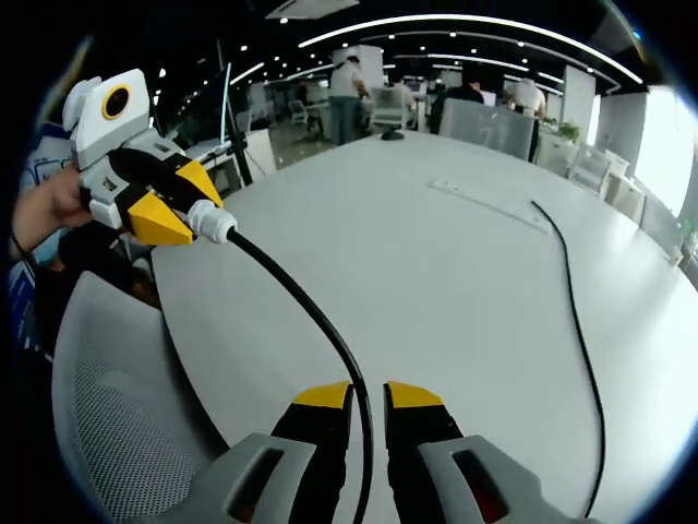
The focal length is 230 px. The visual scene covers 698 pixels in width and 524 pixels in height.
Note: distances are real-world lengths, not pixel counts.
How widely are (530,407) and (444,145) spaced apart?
3.006ft

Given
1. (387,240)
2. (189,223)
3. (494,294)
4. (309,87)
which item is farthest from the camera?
(309,87)

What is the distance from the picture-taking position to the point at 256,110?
12.619ft

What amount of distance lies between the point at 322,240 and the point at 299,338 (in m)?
0.176

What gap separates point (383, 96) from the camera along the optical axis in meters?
2.353

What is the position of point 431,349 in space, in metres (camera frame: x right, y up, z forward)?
(0.074, -0.081, 0.221)

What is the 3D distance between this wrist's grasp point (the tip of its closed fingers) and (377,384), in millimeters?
88

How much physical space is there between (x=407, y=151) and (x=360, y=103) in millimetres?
2929

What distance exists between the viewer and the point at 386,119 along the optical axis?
251.5 centimetres

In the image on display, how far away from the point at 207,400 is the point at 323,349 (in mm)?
149

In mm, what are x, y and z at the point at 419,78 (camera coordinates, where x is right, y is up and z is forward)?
(927, 2995, 2543)

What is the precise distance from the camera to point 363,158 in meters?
0.662

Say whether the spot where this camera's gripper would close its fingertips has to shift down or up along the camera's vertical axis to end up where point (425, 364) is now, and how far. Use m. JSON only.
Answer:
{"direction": "down", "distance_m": 0.030}

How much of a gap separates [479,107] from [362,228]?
97.0 centimetres

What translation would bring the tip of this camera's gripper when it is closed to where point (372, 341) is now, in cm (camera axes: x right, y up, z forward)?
(1.0, -1.1, 11.0)

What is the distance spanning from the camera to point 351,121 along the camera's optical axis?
9.782ft

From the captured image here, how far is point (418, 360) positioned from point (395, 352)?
0.083 ft

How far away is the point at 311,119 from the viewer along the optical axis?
3850 millimetres

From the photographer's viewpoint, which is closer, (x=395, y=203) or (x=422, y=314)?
(x=422, y=314)

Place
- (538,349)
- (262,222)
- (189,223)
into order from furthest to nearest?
(262,222)
(538,349)
(189,223)

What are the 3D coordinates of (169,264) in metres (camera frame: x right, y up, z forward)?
(-0.393, 0.015, 0.359)

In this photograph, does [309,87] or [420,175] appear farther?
[309,87]

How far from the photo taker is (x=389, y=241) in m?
0.351

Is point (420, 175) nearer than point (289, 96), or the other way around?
point (420, 175)

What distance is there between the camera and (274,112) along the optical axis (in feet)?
13.719

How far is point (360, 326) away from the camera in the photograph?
248 millimetres

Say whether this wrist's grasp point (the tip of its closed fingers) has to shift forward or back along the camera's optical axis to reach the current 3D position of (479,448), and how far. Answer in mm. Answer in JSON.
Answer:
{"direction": "back", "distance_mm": 79}
